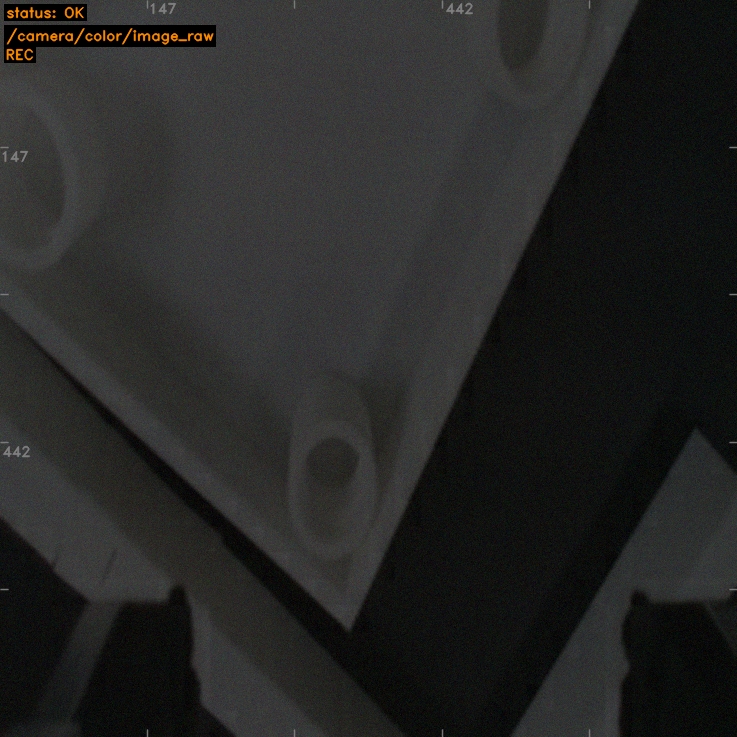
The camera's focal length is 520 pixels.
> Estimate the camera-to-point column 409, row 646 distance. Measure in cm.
~23.7 cm
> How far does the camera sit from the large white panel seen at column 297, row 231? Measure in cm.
~18.8 cm
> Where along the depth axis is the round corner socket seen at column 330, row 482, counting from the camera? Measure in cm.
~20.5 cm
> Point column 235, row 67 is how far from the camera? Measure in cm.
~17.5 cm
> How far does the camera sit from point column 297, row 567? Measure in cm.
~18.1 cm
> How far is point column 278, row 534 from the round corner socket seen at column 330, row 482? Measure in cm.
~3.1 cm
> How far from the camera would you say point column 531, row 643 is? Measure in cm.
~24.5 cm
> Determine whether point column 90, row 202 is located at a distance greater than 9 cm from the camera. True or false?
True
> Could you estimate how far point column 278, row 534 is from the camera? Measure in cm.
~17.9 cm
